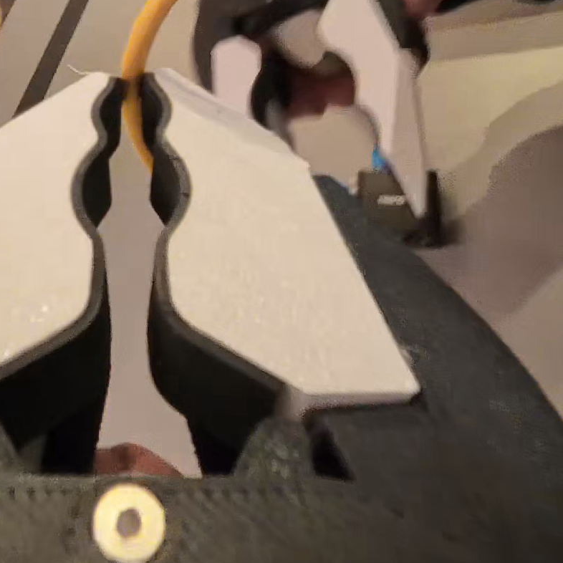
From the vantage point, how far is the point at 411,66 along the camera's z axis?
239mm

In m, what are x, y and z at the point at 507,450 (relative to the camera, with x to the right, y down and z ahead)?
(0.021, 0.015, 0.072)

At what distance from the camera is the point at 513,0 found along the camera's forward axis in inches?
19.26

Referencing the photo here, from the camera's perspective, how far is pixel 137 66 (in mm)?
117

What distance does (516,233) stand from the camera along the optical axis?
421 mm

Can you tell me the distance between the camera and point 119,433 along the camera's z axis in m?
0.46

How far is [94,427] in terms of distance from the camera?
45.3cm

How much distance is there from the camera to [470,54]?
483 mm

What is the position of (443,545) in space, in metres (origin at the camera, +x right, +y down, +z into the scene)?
(0.012, 0.020, 0.060)

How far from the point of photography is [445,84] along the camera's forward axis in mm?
480

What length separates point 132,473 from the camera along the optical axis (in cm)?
40.8
